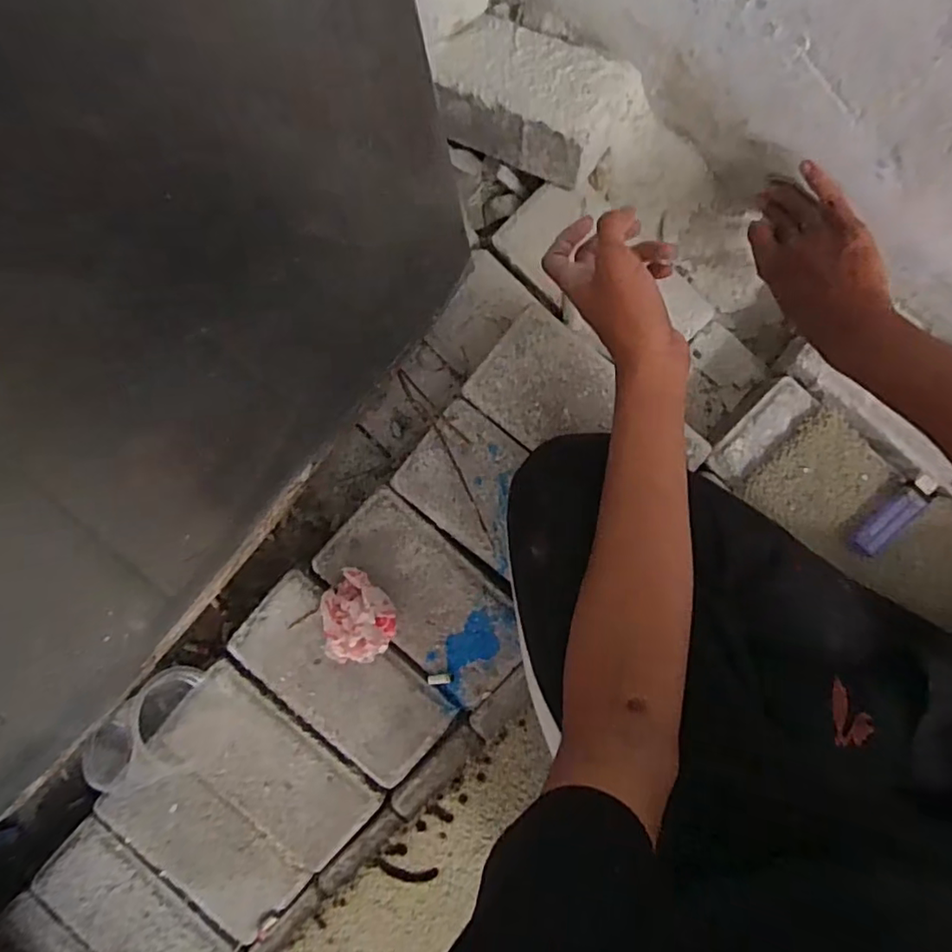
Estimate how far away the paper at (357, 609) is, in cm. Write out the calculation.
Edge pixels: (356, 568), (356, 663)
Real size ~ 8.4 cm
Apparent size = 663 - 568 = 95 px
Focal length ~ 590 px
Depth = focal length * real size / apparent size = 590 * 8.4 / 95 = 52.2 cm
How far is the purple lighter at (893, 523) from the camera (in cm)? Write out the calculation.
Edge pixels: (855, 550), (922, 488)
Real size ~ 7.7 cm
Apparent size = sqrt((922 - 855)**2 + (550 - 488)**2) = 91 px
Depth = focal length * real size / apparent size = 590 * 7.7 / 91 = 49.9 cm
